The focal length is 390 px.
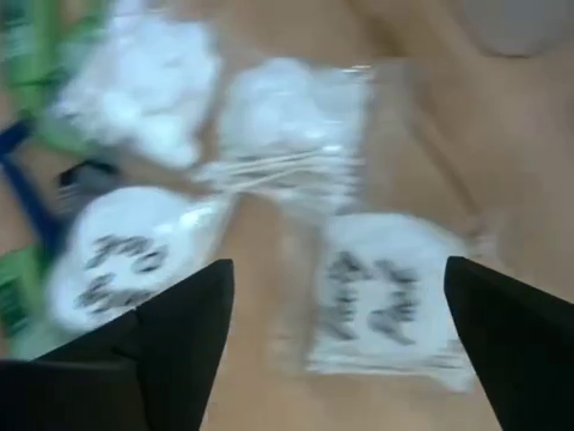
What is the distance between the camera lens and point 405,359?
0.177 metres

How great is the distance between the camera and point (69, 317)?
20.3cm

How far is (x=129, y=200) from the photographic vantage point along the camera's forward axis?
211 mm

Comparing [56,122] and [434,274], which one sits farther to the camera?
[56,122]

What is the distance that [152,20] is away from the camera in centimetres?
22.6

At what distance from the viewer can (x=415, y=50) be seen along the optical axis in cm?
21.1

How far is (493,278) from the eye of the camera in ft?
0.297

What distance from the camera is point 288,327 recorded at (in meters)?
0.206

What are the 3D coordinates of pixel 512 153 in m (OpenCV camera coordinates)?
(0.116, -0.032, 0.192)

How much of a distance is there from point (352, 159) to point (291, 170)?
3.4 cm

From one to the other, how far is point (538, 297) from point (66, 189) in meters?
0.259

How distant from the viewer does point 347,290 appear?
0.593ft

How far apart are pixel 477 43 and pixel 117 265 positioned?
0.221 m

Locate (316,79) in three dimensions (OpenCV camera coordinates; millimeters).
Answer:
(15, -70, 199)

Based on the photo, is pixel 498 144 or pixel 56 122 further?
pixel 56 122

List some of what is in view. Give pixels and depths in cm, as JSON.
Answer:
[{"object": "white packets", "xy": [379, 293], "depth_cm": 17.5}]

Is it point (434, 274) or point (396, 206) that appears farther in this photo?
point (396, 206)

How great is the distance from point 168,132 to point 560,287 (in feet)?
0.718
